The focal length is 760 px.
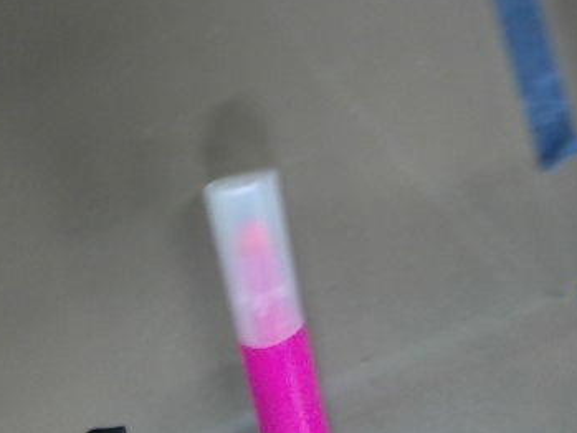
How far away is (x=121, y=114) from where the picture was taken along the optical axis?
18.4 cm

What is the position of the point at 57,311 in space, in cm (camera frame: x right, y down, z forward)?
(-5.8, 2.4, 19.5)

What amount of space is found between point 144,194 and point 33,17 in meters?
0.049

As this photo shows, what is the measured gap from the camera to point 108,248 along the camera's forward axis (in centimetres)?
19.2

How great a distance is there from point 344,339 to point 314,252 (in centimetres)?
2.5

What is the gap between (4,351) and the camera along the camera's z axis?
19.6 centimetres

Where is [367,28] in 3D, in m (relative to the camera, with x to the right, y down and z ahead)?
(0.019, -0.046, 0.183)

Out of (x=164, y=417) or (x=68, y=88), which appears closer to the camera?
(x=68, y=88)

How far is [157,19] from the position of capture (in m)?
0.180

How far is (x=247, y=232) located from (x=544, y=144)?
0.257 ft

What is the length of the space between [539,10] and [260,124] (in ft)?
0.242

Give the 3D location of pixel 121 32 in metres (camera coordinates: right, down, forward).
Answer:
(-0.040, -0.044, 0.180)

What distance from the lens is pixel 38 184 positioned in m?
0.187

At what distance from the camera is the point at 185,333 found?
19.9cm

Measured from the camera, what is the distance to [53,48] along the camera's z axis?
18.0 cm

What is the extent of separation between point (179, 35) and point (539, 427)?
14.2 centimetres

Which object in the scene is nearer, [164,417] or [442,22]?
[442,22]

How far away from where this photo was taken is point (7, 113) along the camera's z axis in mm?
182

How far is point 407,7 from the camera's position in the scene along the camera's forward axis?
0.182m

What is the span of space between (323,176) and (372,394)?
61 mm
